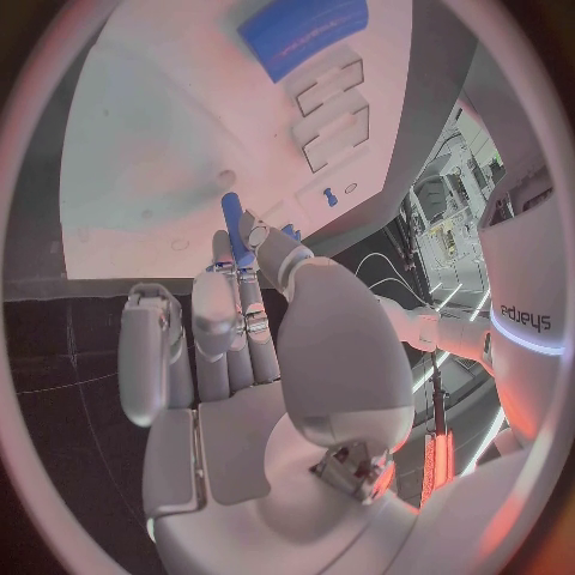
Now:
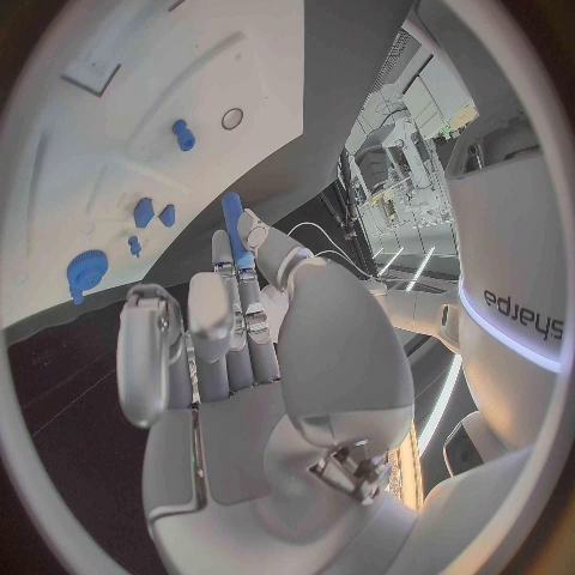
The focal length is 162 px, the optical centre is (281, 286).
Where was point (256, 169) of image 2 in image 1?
[348, 212]
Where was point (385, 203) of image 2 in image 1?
[444, 233]
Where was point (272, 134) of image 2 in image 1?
[364, 192]
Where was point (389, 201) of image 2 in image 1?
[448, 232]
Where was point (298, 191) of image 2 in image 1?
[369, 225]
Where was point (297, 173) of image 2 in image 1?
[372, 213]
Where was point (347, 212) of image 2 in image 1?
[408, 245]
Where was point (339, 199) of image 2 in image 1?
[400, 232]
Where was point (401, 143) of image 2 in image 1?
[459, 170]
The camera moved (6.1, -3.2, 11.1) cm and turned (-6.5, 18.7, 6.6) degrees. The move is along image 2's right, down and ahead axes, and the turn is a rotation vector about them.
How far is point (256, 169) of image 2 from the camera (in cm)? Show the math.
Same point in image 1: (348, 212)
Lens distortion: too large to triangulate
Depth by eye ≈ 23.3 cm
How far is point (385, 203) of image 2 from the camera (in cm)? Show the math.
Same point in image 1: (444, 233)
Lens distortion: too large to triangulate
Depth by eye ≈ 278.4 cm
